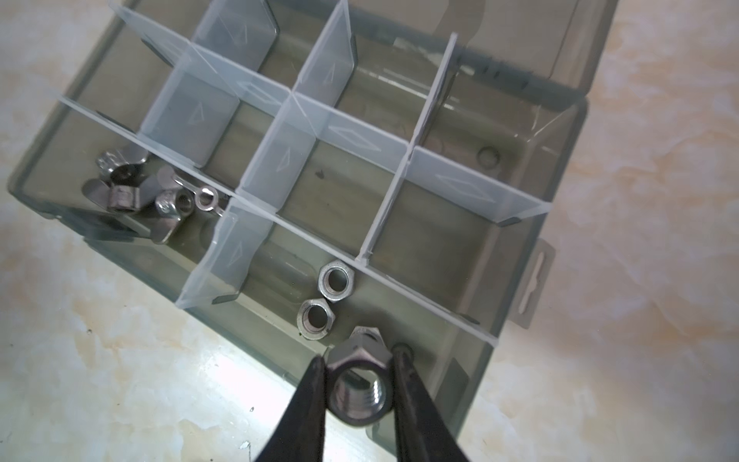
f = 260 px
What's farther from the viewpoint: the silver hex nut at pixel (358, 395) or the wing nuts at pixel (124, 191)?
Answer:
wing nuts
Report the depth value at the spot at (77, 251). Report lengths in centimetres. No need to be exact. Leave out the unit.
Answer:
21
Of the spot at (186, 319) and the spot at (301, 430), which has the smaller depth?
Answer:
spot at (301, 430)
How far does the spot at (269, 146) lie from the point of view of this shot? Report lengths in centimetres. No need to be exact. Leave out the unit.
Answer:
15
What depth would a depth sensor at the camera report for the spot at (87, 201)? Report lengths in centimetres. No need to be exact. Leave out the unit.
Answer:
20
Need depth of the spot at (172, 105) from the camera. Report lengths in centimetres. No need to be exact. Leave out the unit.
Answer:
16
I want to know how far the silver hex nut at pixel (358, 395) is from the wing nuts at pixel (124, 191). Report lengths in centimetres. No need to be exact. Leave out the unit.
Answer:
21
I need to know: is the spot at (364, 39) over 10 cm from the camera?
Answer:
Yes
